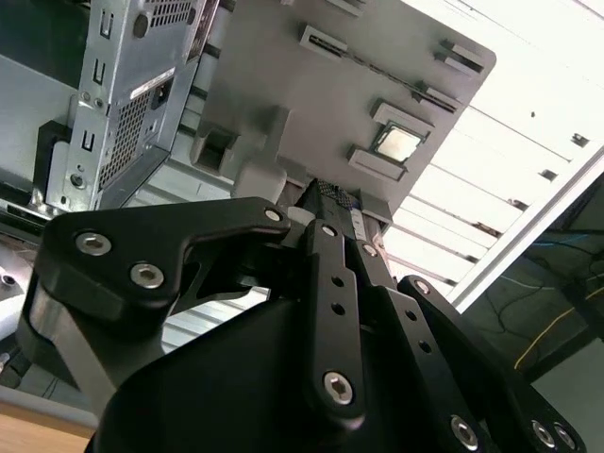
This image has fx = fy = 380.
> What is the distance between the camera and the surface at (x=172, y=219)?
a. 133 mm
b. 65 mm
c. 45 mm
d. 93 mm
d
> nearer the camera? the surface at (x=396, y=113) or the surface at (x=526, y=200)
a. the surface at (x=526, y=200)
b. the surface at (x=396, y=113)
b
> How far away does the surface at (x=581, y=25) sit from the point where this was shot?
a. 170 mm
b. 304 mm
b
